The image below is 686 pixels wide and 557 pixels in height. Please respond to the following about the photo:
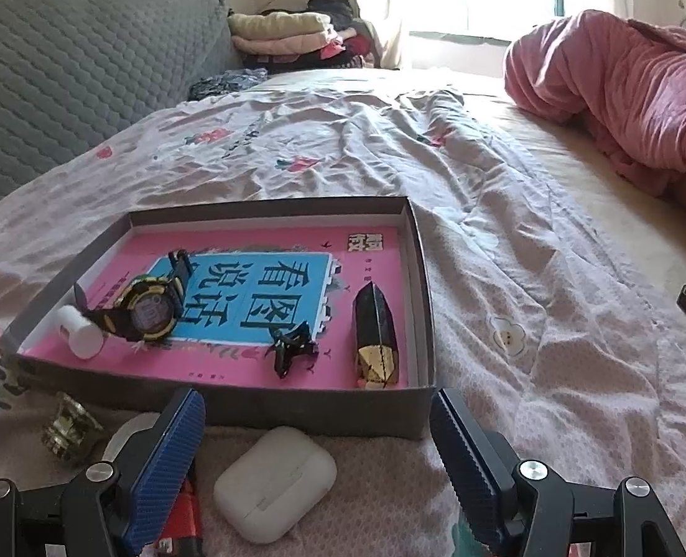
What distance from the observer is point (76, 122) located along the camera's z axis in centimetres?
76.4

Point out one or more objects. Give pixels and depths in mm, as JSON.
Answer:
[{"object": "white earbud case", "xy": [275, 483], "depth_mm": 156}, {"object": "black-gold case", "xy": [375, 330], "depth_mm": 212}, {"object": "grey box lid", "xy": [328, 412], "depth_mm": 176}, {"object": "red lighter", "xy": [181, 529], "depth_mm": 138}, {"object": "black-yellow watch", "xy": [144, 311], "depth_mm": 227}, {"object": "white pill bottle", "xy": [82, 333], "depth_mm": 218}]

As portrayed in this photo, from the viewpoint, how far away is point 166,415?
0.092 metres

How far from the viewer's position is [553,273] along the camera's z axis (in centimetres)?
27.0

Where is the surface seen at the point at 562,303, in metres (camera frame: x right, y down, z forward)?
(0.161, 0.017, 0.248)

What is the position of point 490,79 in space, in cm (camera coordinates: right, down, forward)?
(61.7, -82.3, 135.2)

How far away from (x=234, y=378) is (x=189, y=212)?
225 millimetres

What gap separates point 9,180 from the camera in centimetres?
57.7

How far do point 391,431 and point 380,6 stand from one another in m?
2.689

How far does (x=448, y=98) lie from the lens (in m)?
0.706

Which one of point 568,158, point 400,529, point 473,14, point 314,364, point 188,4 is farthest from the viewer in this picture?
point 473,14

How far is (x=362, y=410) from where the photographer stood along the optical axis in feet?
0.569

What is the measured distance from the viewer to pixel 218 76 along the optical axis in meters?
1.365

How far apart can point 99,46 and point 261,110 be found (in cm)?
59.8

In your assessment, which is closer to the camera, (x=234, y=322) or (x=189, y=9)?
(x=234, y=322)

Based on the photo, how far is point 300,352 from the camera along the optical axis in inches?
8.65

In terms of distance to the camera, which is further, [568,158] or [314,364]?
[568,158]

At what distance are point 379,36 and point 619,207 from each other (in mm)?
2302
